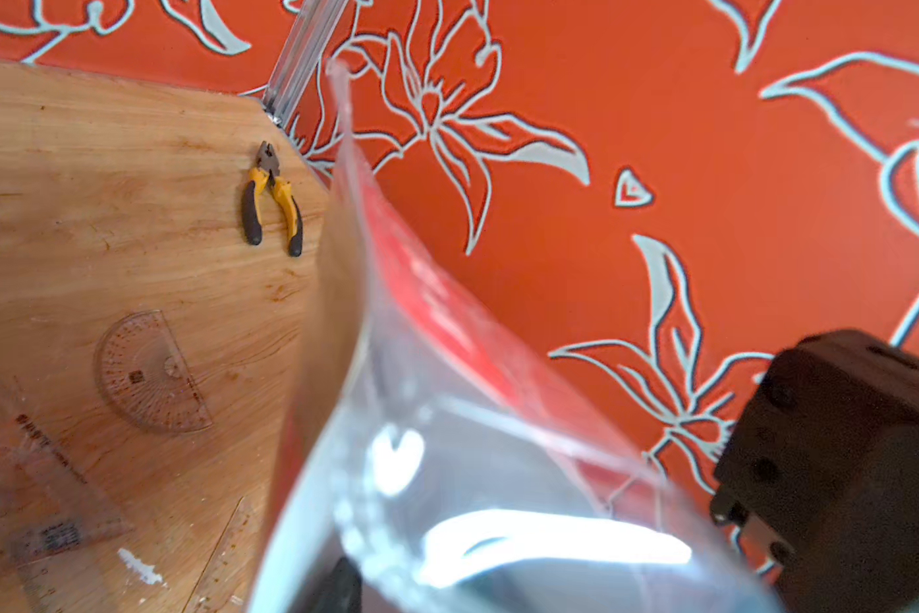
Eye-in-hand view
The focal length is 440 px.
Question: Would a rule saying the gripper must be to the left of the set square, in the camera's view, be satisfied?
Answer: no

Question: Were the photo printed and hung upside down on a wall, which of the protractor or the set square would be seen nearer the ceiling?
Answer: the set square

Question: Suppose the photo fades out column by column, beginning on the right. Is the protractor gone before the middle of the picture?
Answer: no

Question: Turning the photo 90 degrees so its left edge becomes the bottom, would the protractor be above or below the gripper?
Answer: below

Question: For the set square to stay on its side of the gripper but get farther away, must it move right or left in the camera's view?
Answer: left

